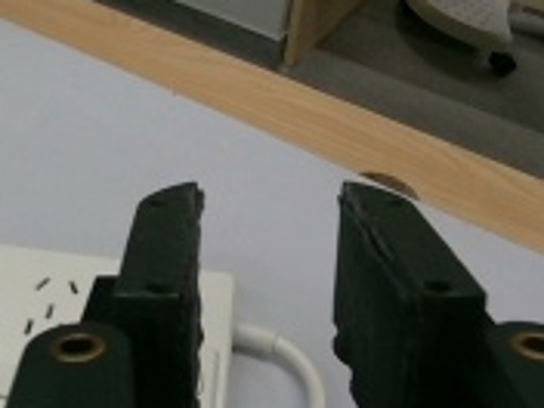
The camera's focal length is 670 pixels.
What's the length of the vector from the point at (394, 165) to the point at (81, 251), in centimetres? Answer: Around 21.9 centimetres, point to point.
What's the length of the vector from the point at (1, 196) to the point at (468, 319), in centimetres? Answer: Around 32.4 centimetres, point to point.
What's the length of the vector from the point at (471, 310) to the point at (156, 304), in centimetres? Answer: Around 3.5 centimetres, point to point.
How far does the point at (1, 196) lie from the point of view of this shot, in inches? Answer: About 13.9 inches from the camera.
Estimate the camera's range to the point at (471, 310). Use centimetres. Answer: Looks like 7.6 centimetres.
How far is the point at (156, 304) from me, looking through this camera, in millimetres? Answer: Depth: 74 millimetres.
